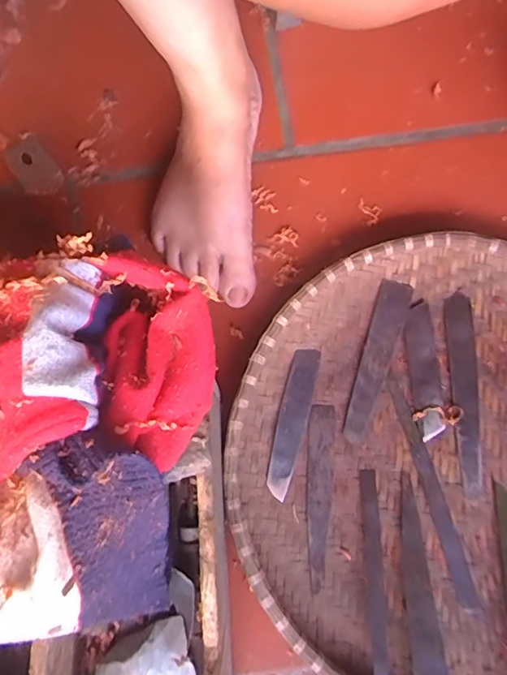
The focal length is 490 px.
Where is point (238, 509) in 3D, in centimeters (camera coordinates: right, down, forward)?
(-1.0, 11.7, 33.7)

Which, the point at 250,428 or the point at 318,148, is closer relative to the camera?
the point at 250,428

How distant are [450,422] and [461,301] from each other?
0.318 feet

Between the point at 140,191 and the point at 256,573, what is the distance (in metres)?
0.32

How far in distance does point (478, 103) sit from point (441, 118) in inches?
1.47

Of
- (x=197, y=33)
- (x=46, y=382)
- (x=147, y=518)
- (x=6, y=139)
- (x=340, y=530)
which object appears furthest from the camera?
(x=6, y=139)

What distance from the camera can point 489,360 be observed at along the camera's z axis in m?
0.39

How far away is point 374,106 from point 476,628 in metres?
0.42

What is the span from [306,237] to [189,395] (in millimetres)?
223

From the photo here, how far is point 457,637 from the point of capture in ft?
1.08

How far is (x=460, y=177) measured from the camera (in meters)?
0.43

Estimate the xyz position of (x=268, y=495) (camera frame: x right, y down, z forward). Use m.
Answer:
(0.011, 0.116, 0.360)

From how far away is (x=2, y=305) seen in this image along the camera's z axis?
230mm

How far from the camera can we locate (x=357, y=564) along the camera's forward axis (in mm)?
347

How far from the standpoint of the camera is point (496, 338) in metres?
0.39

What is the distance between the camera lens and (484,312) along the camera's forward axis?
0.39 meters

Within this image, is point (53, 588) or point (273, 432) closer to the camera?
point (53, 588)

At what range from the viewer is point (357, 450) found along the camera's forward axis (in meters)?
0.37

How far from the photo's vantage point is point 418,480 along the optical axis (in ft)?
1.17

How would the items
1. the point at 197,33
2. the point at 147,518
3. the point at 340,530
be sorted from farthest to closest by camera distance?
1. the point at 340,530
2. the point at 197,33
3. the point at 147,518

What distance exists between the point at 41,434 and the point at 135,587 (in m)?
0.11

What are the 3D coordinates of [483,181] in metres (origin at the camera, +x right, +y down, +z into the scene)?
(0.202, -0.137, 0.432)

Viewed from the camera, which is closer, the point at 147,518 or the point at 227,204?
the point at 147,518
